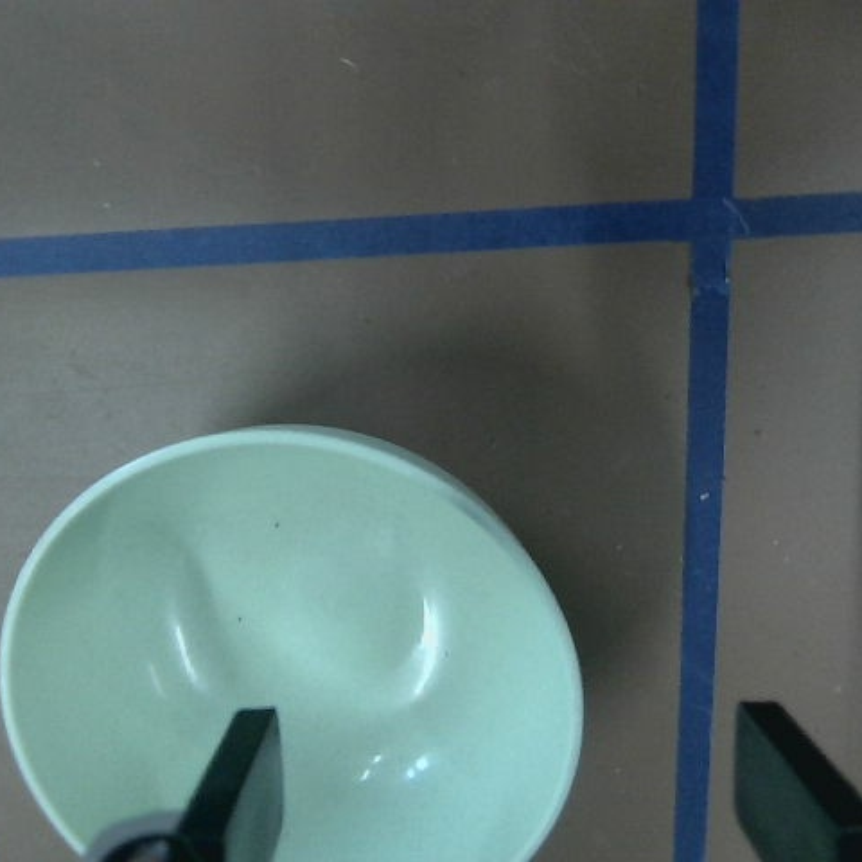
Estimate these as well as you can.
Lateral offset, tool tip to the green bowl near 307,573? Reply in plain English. I'd say 5.0 centimetres left.
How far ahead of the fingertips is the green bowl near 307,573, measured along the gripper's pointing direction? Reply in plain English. Something like 7.9 centimetres.
